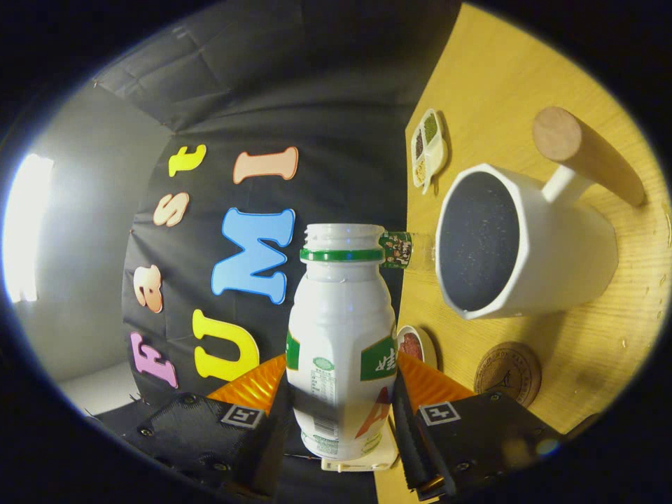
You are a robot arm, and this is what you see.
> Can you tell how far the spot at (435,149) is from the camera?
33.6 centimeters.
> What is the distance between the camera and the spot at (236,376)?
67.5 centimeters.
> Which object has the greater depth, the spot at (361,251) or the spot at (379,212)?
The spot at (379,212).
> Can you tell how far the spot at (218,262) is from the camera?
75.4 centimeters.
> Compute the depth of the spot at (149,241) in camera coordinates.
81.0 centimeters.
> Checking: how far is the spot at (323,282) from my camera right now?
9.8 centimeters.
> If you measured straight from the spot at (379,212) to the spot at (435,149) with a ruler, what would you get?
39.5 centimeters.
